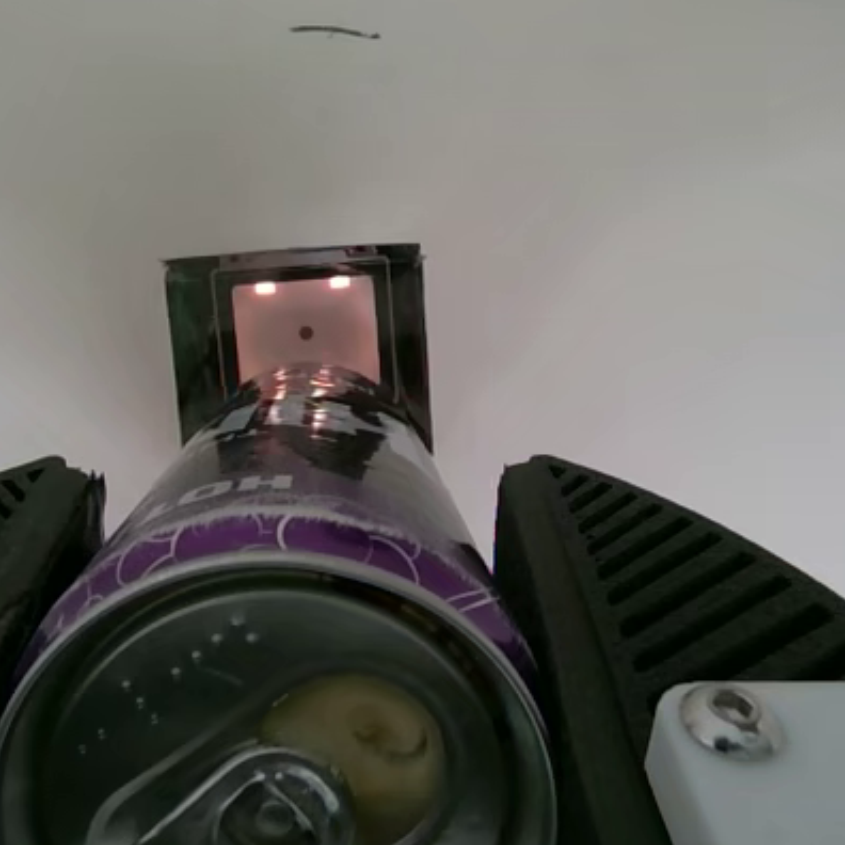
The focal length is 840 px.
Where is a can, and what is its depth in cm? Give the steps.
Location: (267, 724)
Edge pixels: (30, 648), (523, 648)
Size in the image = 523 - 30 = 493 px
Real size ~ 5.1 cm
Distance = focal length * real size / size in the image = 840 * 5.1 / 493 = 8.7 cm
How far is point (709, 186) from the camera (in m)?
0.226
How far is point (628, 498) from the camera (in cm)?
11.0
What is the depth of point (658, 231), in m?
0.228
